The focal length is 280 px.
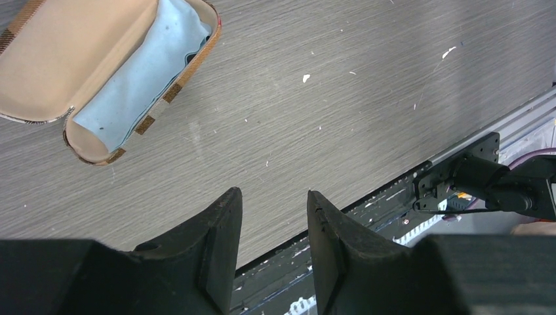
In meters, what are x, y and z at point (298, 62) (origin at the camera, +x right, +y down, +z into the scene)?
(0.023, -0.105, 0.308)

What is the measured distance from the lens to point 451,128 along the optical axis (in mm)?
452

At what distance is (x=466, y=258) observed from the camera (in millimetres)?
32

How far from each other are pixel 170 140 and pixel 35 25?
0.128 m

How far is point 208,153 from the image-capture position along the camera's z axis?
0.972 ft

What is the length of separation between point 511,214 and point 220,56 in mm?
705

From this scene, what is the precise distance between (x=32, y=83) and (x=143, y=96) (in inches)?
2.90

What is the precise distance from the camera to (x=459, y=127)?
461mm

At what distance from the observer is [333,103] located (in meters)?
0.343

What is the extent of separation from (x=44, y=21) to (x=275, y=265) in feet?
1.108

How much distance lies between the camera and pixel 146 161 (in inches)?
10.73

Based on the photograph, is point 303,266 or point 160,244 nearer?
point 160,244

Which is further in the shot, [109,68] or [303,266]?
[303,266]

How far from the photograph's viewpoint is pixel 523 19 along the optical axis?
17.59 inches

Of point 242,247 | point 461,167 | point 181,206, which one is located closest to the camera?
point 181,206

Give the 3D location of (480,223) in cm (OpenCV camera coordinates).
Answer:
(41.6, 13.1, 57.4)

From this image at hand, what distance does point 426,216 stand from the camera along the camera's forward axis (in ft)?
1.592

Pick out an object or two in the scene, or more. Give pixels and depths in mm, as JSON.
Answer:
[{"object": "open tan plaid case", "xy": [39, 65], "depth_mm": 198}, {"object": "light blue cloth", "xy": [144, 72], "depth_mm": 227}]
